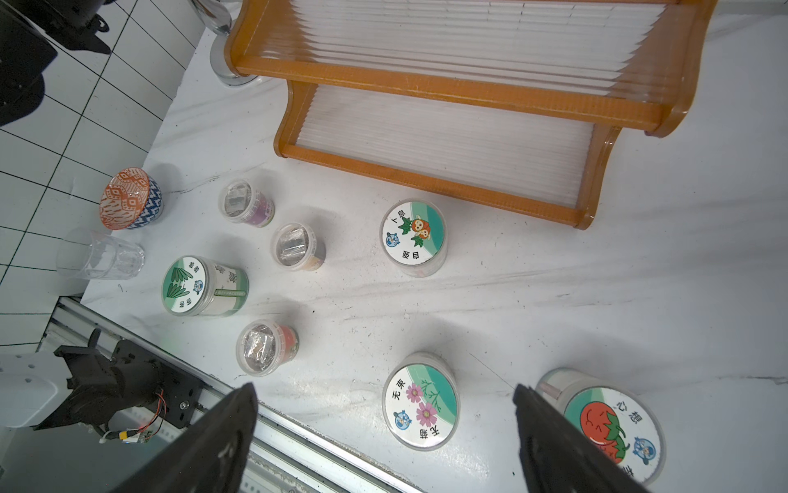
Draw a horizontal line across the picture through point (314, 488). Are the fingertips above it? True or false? True.
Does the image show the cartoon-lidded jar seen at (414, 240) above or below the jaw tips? Above.
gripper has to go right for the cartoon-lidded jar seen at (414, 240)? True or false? True.
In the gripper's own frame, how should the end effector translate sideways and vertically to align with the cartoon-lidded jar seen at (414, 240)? 3.5 cm right, 5.5 cm down.
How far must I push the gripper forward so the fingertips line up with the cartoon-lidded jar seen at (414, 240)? 24.0 cm forward.
